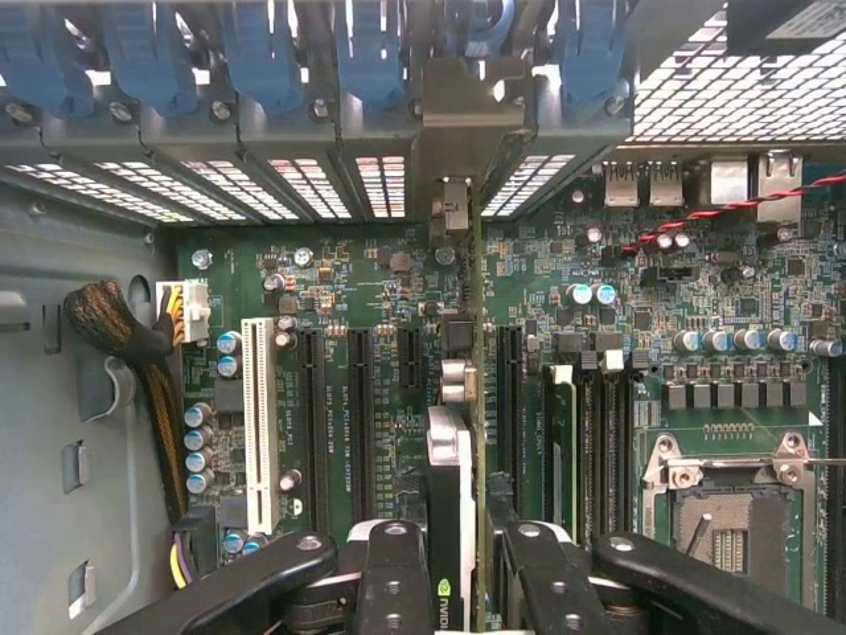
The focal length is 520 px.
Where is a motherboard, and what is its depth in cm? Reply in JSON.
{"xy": [332, 278], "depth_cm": 21.6}
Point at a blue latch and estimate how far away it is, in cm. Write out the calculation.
Pixel: (266, 54)
Edges: (229, 66), (291, 51)
Apparent span = √((291 − 229)² + (66 − 51)²) = 64 px
True span ≈ 1.1 cm
Depth = focal length × true span ÷ apparent span = 520 × 1.1 ÷ 64 = 8.9 cm
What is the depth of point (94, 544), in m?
0.167
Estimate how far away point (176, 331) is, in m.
0.188
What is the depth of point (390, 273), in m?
0.217
